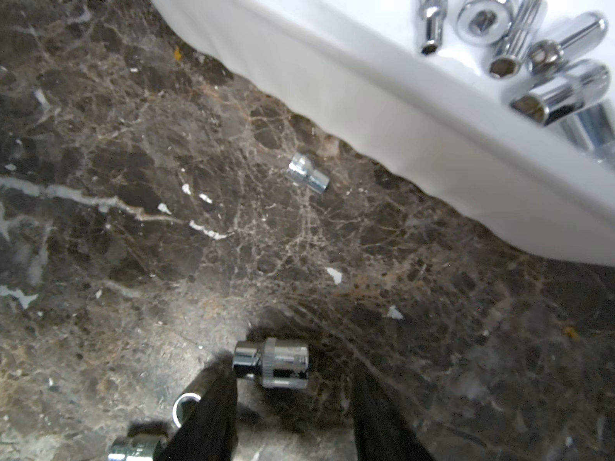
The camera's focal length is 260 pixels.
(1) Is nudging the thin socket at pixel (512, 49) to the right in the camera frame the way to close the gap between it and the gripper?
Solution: no
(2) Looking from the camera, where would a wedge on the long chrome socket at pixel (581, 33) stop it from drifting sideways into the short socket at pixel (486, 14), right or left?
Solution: left
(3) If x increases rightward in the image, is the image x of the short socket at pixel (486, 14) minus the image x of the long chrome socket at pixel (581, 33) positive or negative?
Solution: negative
